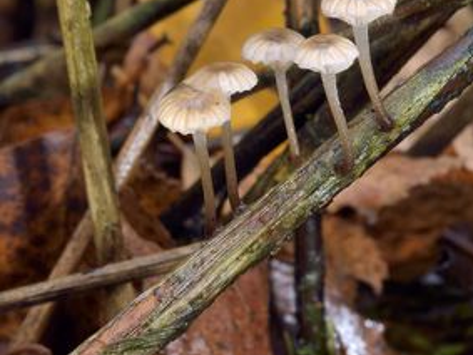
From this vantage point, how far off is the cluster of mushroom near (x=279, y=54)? 21 cm
